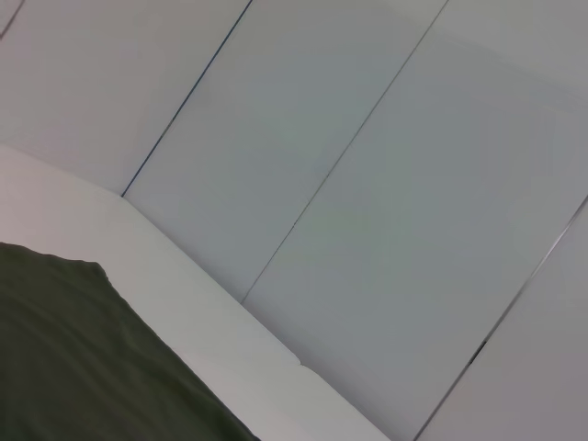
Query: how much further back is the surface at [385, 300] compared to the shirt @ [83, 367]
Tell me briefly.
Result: 47.7 centimeters.
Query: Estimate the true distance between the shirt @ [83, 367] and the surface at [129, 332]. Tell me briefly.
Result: Close to 12.1 centimeters.
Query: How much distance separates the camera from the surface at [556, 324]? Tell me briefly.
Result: It's 82.8 centimeters away.
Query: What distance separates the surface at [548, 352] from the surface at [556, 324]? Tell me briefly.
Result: Estimated: 4.2 centimeters.
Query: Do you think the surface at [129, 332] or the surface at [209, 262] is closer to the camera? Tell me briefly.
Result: It's the surface at [129, 332].
